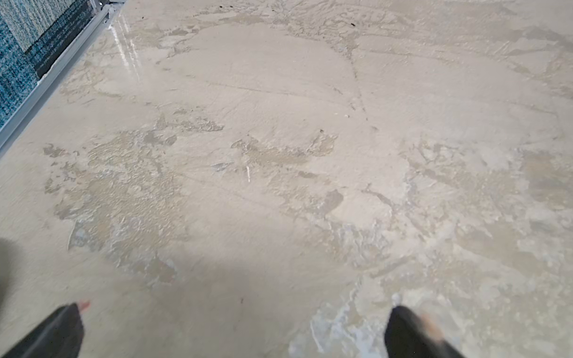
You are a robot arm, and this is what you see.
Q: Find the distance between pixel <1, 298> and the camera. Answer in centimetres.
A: I'd say 15.7 cm.
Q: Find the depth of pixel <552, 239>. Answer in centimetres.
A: 20.7 cm.
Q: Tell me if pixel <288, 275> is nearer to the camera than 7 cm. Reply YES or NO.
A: NO
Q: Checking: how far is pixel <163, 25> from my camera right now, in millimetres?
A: That's 306 mm.
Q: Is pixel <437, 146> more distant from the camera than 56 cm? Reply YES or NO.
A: NO
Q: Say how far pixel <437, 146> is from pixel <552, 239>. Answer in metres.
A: Straight line: 0.074 m.
